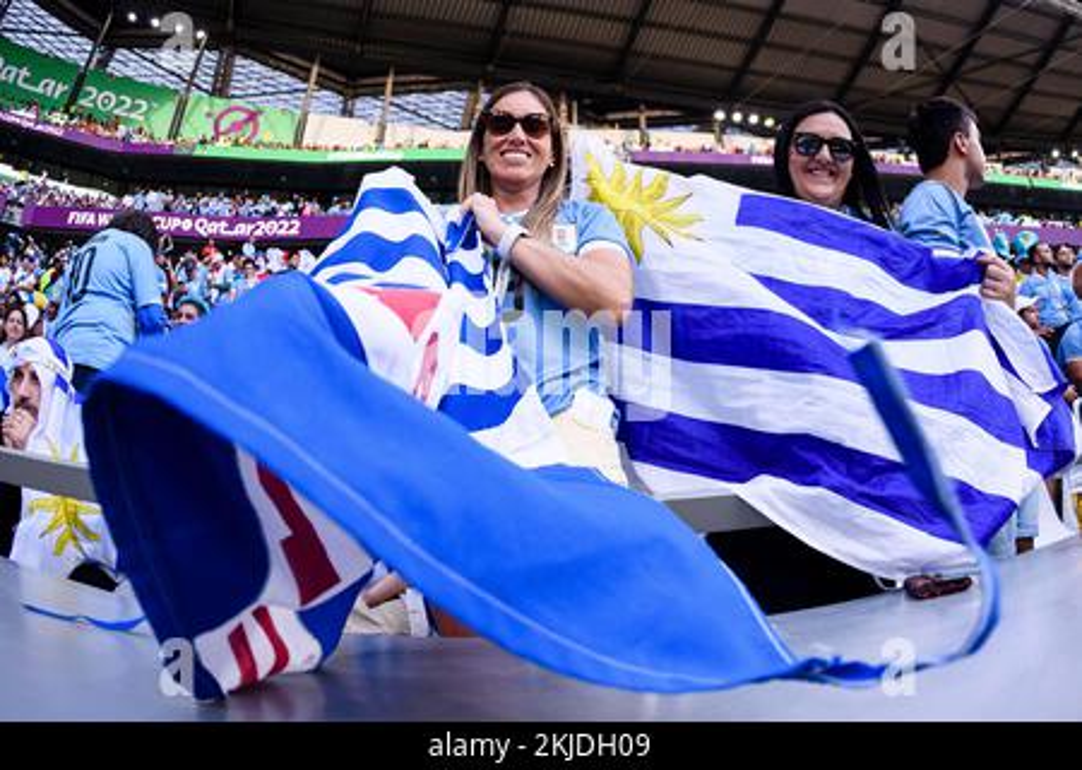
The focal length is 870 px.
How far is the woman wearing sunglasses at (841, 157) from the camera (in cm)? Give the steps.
Endpoints: (792, 112), (891, 227)
Physical size: about 32.4 cm
Size in the image = sqrt((891 - 792)^2 + (227 - 112)^2) = 152 px
Depth = focal length * physical size / size in the image = 870 * 32.4 / 152 = 185.4 cm
